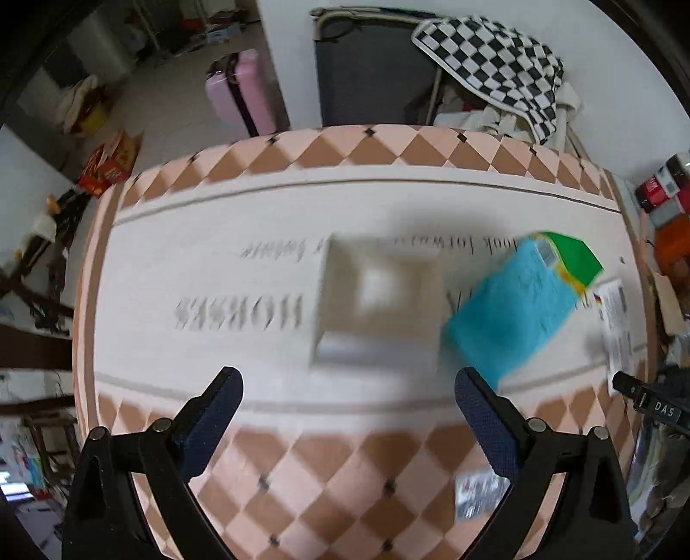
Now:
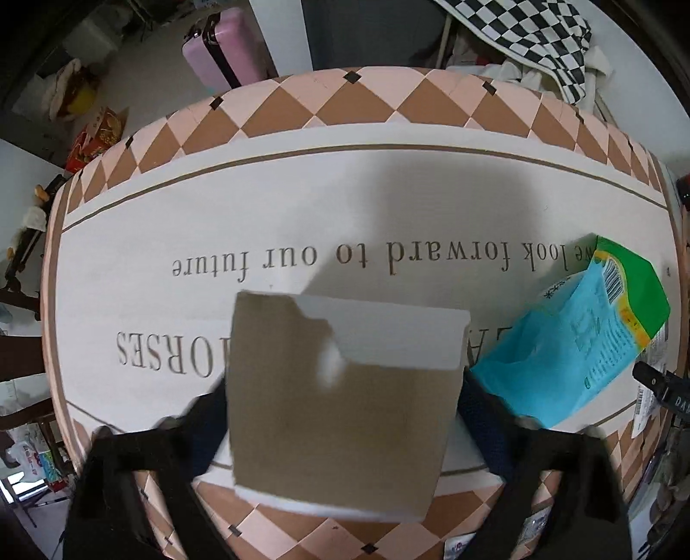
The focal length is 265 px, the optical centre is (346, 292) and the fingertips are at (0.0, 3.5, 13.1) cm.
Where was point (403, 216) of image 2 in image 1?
[404, 222]
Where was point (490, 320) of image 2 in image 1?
[463, 284]
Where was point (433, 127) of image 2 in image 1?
[422, 167]
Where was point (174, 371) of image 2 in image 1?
[233, 330]
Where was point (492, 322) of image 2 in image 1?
[464, 285]
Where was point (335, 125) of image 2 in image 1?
[359, 165]
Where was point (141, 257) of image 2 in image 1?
[208, 245]
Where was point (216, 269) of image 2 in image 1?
[277, 254]
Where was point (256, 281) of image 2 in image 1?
[308, 261]
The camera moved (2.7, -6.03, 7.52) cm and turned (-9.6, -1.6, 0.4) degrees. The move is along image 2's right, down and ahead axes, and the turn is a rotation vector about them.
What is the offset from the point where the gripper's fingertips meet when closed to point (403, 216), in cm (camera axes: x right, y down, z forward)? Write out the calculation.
Same point in image 1: (404, 222)
Lens distortion: small
With the camera's turn undone = (404, 222) rotated by (9.6, 1.6, -0.4) degrees = (415, 171)
Parallax in y = 171 - 216 = -45 px
Pixels from centre = 171 - 292 = -121 px
Depth = (focal length * move down - pixels from centre * move ahead) / parallax = (265 * (-6.03) - (-121) * 7.52) / (-45) = (-1597.95 - (-909.92)) / (-45) = -688.03 / (-45) = 15.3 cm
Right of the camera ≈ 3.4 cm
Down from the camera ≈ -4.6 cm
From the fingertips = (right, down, depth) - fingertips = (3.4, -4.6, 15.3) - (0.0, 3.5, 13.1) = (3.4, -8.1, 2.2) cm
Is that point where the fingertips would close? no
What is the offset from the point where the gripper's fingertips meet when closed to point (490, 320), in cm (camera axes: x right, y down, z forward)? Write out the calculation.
Same point in image 1: (463, 284)
Lens distortion: large, but it has little effect on this depth
With the camera's turn undone = (463, 284) rotated by (9.6, 1.6, -0.4) degrees = (474, 238)
Parallax in y = 238 - 320 = -82 px
Pixels from centre = 238 - 292 = -54 px
Depth = (focal length * move down - pixels from centre * move ahead) / parallax = (265 * (-6.03) - (-54) * 7.52) / (-82) = (-1597.95 - (-406.08)) / (-82) = -1191.87 / (-82) = 14.5 cm
Right of the camera ≈ 8.9 cm
Down from the camera ≈ 1.7 cm
From the fingertips = (right, down, depth) - fingertips = (8.9, 1.7, 14.5) - (0.0, 3.5, 13.1) = (8.9, -1.8, 1.4) cm
Is that point where the fingertips would close? no
